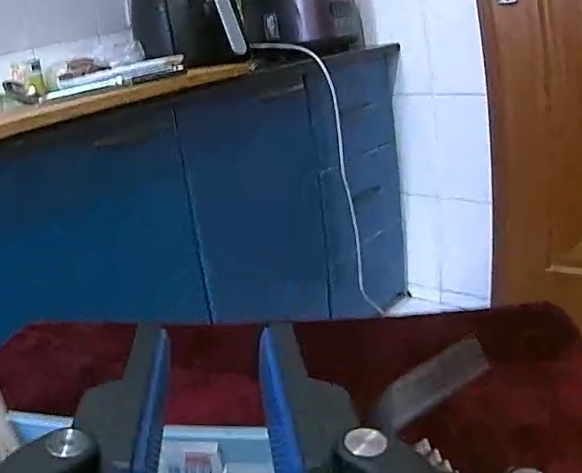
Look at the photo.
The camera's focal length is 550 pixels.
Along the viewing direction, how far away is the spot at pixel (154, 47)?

118 cm

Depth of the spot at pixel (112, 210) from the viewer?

87 cm

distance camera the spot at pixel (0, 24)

109 cm

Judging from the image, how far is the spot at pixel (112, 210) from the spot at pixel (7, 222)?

19 cm

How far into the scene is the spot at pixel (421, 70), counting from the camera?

143 cm

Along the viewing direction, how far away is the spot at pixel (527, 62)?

116 cm

